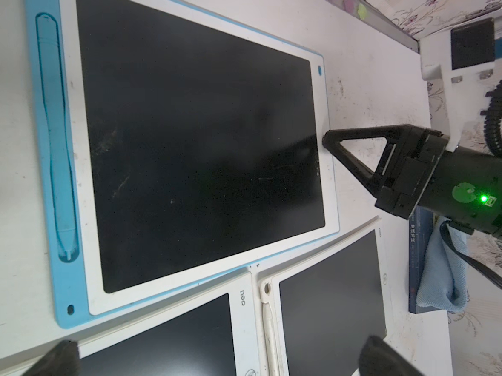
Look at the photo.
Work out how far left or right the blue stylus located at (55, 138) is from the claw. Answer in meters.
left by 0.089 m

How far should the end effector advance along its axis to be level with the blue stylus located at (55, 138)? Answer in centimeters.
8.8 cm

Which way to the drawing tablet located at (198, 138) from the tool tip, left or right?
left

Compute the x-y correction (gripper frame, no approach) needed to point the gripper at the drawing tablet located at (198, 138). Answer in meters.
left by 0.017 m and up by 0.024 m

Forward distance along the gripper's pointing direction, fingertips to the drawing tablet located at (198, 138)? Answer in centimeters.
14.3 cm

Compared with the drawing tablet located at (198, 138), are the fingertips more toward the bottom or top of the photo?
bottom

